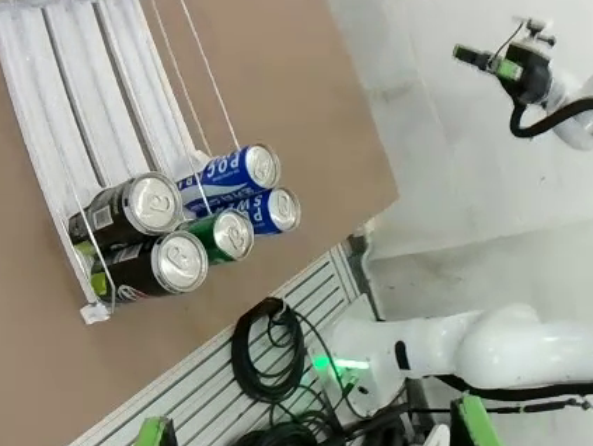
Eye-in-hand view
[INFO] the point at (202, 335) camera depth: 61 cm
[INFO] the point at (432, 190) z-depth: 202 cm
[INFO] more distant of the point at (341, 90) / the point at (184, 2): the point at (341, 90)
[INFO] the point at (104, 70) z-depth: 56 cm
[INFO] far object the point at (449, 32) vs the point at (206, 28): the point at (449, 32)
